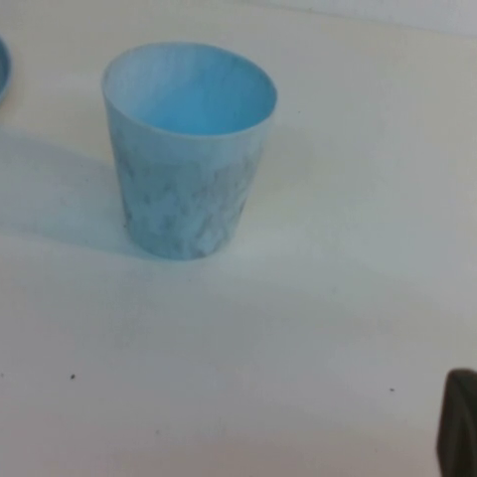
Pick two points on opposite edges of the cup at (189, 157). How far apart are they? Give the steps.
Actual span ≈ 10.9 cm
Opposite edges: (189, 43), (189, 259)
Span in the image = 259 - 43 = 216 px
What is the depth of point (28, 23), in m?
0.458
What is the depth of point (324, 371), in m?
0.285
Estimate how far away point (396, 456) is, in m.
0.260
